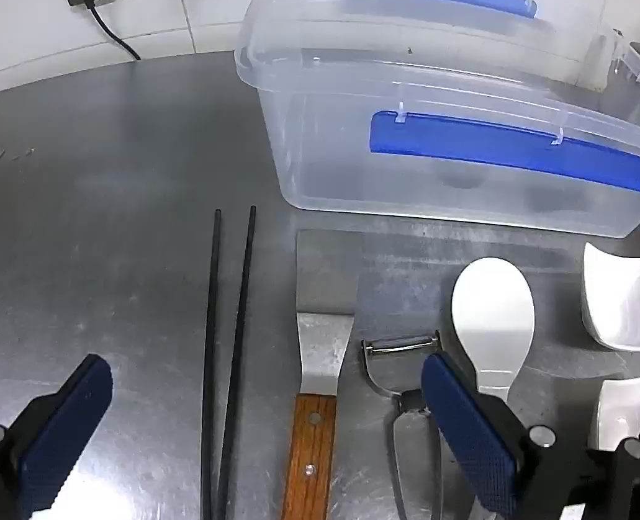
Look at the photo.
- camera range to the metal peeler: 0.222 metres
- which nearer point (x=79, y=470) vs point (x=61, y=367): Point (x=79, y=470)
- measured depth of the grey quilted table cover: No grey quilted table cover visible
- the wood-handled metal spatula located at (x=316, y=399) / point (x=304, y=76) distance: 0.181 metres
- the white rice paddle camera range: 0.257 metres
